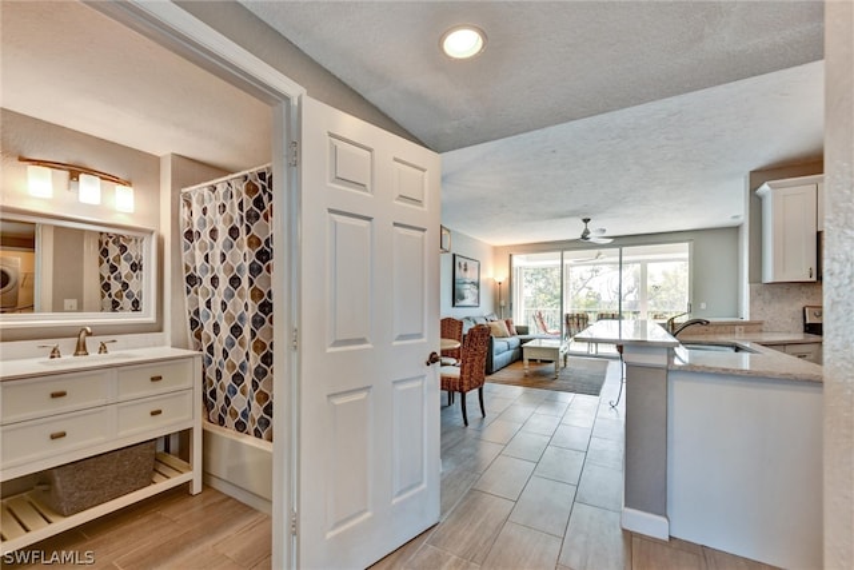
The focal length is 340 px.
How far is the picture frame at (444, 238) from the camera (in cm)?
422.3
